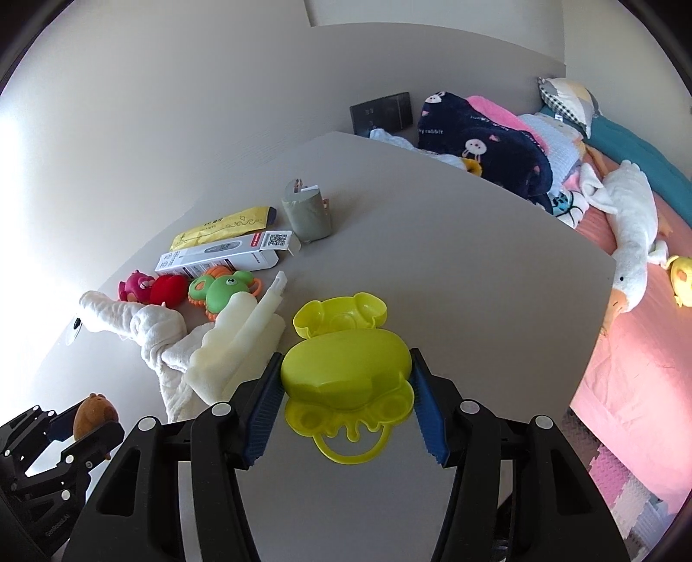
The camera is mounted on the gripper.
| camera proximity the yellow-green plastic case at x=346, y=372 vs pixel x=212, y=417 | pixel x=212, y=417 |
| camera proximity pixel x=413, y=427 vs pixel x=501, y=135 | pixel x=413, y=427 |
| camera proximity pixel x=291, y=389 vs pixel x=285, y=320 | pixel x=291, y=389 |
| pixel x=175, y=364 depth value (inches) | 6 |
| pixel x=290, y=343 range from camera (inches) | 7 |
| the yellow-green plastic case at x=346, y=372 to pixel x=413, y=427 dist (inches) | 3 |
